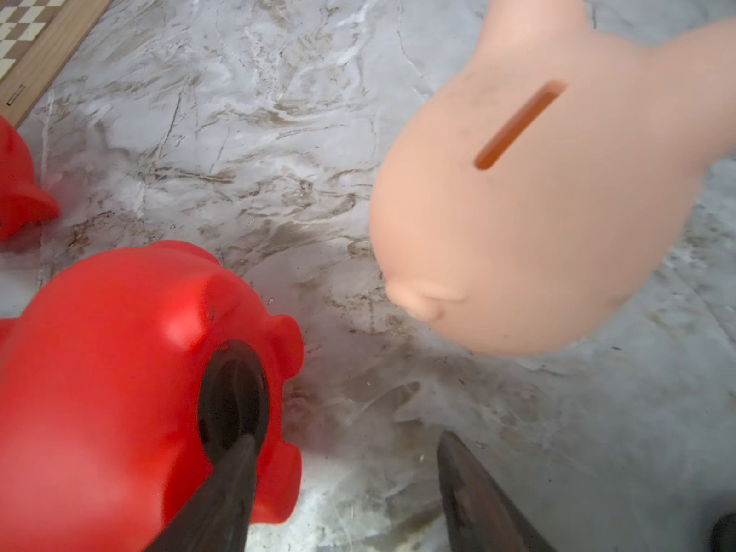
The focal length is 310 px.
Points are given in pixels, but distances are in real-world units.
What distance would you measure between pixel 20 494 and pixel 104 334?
0.039 meters

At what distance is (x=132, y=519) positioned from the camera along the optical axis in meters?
0.075

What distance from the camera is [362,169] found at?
21.3 centimetres

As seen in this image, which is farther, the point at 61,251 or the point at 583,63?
the point at 61,251

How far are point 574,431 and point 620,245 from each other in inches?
3.85

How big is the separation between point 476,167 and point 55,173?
0.367 metres

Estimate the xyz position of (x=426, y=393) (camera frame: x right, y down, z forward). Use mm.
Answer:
(29, 55, 160)

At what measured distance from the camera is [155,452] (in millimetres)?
79

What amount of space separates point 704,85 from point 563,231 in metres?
0.042

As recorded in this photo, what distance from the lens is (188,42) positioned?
29.9cm

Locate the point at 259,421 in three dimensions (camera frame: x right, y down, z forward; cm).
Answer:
(-3.7, 4.6, 10.3)

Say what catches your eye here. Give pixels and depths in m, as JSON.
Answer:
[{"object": "round black plug", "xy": [232, 396], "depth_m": 0.097}]

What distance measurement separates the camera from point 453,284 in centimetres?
9.3

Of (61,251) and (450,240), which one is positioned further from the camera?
(61,251)

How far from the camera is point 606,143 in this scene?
0.266 ft

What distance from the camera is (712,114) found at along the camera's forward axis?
0.254 feet

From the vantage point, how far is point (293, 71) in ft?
0.851

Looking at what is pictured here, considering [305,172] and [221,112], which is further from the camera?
[221,112]
